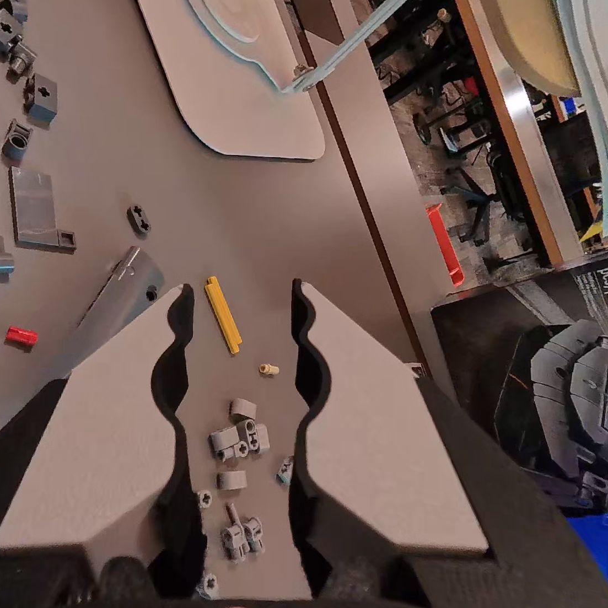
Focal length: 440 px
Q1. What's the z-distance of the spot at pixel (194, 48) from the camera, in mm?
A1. The camera is separated from the spot at pixel (194, 48) by 287 millimeters.

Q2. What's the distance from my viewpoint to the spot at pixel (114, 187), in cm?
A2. From where the picture was taken, the spot at pixel (114, 187) is about 21 centimeters away.

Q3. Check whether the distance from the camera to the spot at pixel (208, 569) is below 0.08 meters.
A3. No

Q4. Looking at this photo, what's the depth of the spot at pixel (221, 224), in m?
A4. In camera coordinates, the spot at pixel (221, 224) has a depth of 0.26 meters.

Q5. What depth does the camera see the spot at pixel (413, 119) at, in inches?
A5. Looking through the camera, the spot at pixel (413, 119) is about 138 inches away.

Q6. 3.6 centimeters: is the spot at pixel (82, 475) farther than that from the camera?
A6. Yes

